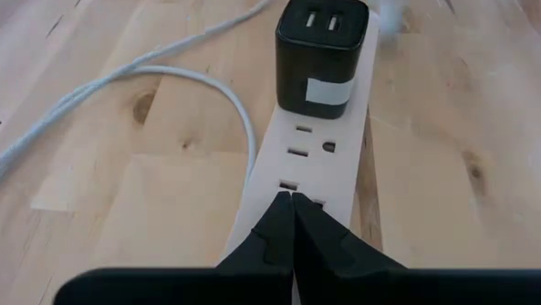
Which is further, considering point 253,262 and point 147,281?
point 253,262

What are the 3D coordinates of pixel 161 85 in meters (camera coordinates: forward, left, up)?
(0.155, 0.058, 0.035)

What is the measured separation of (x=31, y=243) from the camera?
11.4 centimetres

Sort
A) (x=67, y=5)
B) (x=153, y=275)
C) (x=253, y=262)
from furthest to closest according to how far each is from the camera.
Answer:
(x=67, y=5), (x=253, y=262), (x=153, y=275)

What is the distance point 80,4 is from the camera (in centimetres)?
19.0

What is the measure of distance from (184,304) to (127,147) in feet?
0.38

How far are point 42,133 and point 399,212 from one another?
0.546 feet

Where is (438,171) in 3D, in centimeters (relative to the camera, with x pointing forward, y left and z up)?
(12.5, -7.1, -0.8)

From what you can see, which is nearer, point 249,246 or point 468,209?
point 249,246

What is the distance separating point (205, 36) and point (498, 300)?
0.17m

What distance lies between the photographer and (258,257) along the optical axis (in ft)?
0.20

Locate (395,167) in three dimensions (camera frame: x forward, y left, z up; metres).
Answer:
(0.126, -0.053, -0.006)

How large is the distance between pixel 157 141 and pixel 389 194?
0.343 feet

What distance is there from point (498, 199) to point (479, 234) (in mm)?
19

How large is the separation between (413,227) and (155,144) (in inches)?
4.55

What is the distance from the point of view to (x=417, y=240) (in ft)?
0.36

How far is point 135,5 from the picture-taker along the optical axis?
18.3 centimetres

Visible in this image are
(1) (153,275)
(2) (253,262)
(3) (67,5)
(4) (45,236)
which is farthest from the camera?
(3) (67,5)

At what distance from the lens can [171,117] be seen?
0.14 m

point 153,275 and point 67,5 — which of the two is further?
point 67,5

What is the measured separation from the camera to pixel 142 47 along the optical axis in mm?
168

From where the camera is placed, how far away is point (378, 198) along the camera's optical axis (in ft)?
0.39

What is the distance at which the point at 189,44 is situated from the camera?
0.17 metres
